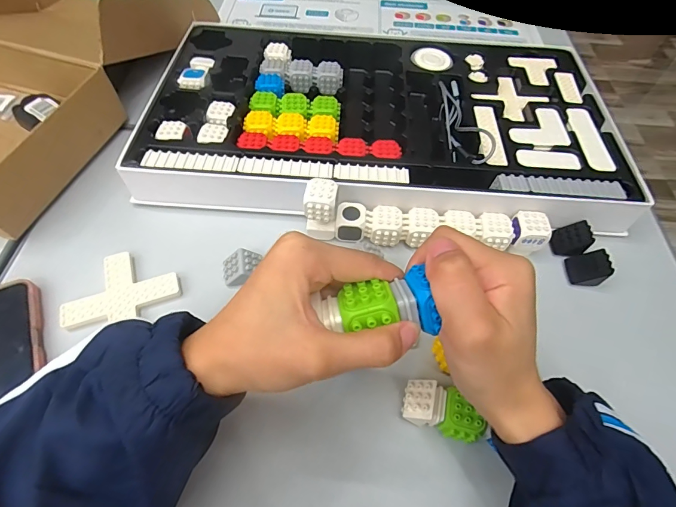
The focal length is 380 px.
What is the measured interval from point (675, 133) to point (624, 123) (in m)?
0.180

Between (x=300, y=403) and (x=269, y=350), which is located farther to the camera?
(x=300, y=403)

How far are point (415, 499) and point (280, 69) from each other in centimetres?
50.3

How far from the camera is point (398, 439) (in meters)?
0.310

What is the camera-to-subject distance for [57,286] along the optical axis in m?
0.366

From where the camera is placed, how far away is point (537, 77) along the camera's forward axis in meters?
0.502

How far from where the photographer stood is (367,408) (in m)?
0.323

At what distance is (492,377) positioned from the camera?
0.192m

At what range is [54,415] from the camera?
200 mm

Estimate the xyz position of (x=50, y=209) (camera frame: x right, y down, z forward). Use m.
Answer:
(-0.315, -0.048, 0.419)

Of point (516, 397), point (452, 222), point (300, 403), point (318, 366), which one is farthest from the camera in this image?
point (452, 222)

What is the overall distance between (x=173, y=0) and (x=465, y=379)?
0.585 meters

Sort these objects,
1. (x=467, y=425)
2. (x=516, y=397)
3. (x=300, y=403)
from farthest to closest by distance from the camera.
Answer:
(x=300, y=403) → (x=467, y=425) → (x=516, y=397)

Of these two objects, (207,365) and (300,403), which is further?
(300,403)

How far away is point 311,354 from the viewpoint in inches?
7.01

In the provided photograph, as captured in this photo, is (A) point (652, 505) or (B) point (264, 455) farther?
(B) point (264, 455)

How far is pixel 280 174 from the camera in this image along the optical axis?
39.3cm

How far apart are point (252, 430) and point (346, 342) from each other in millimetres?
184

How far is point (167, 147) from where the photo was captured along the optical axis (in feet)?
1.334

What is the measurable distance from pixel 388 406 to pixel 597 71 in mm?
2049

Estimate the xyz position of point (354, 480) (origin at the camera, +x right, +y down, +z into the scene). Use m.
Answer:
(0.013, 0.176, 0.295)

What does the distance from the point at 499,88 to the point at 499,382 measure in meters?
0.432

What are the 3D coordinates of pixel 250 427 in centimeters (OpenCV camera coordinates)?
(-7.2, 14.3, 31.5)
